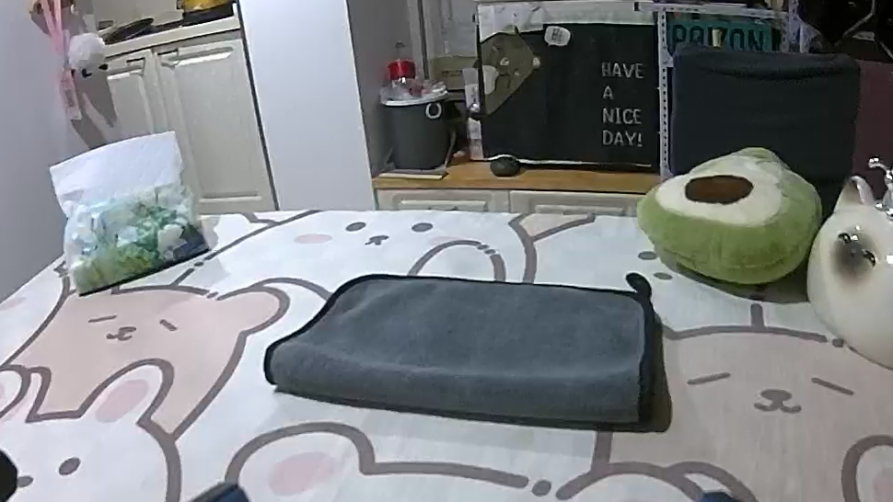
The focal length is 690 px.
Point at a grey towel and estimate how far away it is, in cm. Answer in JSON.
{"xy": [431, 345], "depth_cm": 56.1}
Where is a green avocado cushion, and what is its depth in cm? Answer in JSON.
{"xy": [738, 220], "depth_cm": 57.2}
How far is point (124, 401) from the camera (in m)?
0.550
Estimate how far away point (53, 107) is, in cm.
110.5
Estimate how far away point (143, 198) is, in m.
0.760
